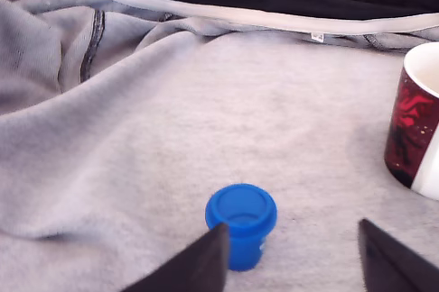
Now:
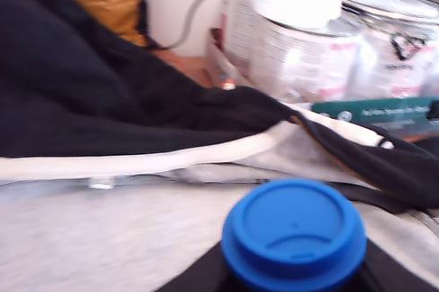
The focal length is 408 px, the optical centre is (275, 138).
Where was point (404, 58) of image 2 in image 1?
out of view
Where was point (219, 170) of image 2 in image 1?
[399, 38]
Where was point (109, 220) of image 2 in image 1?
[321, 61]
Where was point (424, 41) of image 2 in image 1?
out of view
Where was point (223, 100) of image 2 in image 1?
out of view
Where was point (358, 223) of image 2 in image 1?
moved
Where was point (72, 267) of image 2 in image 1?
[303, 80]
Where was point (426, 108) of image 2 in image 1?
out of view
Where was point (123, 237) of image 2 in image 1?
[331, 71]
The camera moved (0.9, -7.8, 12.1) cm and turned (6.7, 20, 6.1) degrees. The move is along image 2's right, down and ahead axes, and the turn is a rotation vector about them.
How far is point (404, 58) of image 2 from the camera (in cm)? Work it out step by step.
Same point in image 1: out of view, so can't triangulate
Depth by eye ~ 42.2 cm
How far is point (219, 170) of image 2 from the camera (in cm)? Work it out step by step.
Same point in image 1: (399, 38)
Lens distortion: small
Corrected for the turn = (399, 38) rotated by (-6.7, -20, -6.1) degrees = (244, 86)
Disparity in y = 86 - 170 = -84 px
Pixels from centre = 86 - 138 = -52 px
Depth = (focal length * move down - pixels from centre * move ahead) / disparity = (408 * (-7.8) - (-52) * 12.1) / (-84) = (-3182.4 - (-629.2)) / (-84) = -2553.2 / (-84) = 30.4 cm
